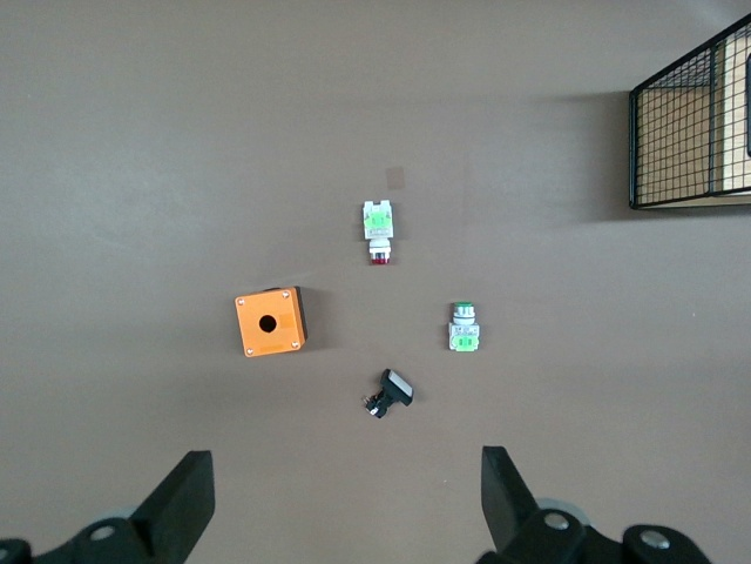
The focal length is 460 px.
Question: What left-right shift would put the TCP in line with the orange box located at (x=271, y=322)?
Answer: left 12.7 cm

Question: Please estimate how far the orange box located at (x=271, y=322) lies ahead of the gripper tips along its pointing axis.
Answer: about 41.4 cm

